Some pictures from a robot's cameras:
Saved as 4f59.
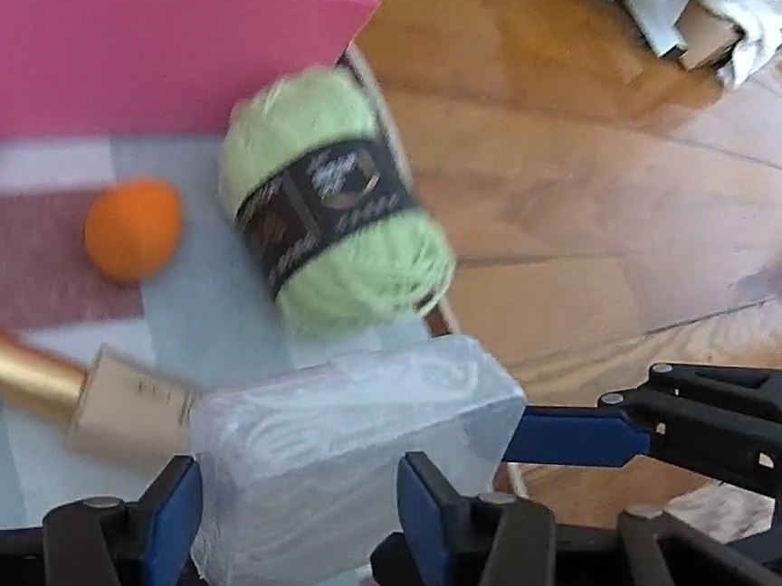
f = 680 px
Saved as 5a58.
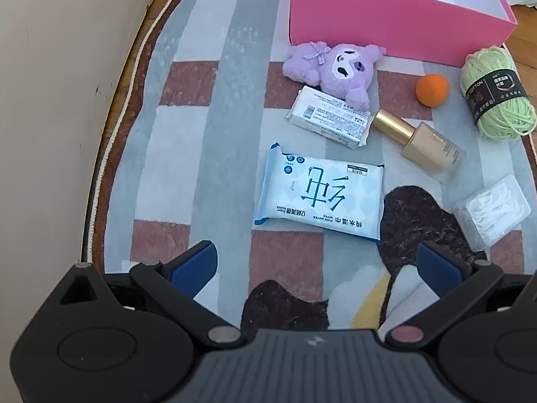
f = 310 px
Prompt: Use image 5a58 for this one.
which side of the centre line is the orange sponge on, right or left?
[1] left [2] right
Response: [2] right

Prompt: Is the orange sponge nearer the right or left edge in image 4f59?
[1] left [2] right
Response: [1] left

